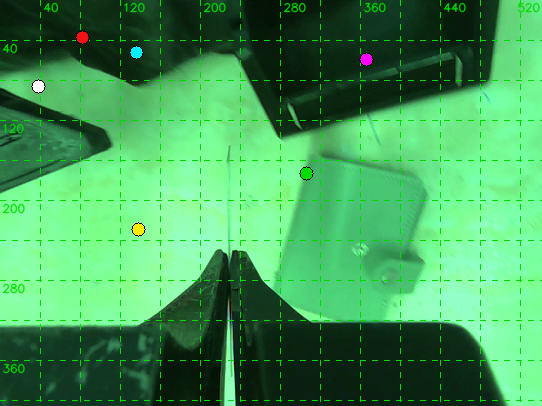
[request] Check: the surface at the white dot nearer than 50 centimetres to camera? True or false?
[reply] true
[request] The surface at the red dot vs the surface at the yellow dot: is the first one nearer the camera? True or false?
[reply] true
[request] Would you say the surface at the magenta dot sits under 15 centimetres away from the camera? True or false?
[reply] false
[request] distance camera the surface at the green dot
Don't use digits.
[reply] twenty-six centimetres
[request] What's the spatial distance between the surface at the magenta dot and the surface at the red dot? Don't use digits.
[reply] nineteen centimetres
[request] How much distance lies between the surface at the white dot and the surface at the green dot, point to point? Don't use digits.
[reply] twenty-seven centimetres
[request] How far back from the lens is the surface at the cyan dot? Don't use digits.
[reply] twenty-two centimetres
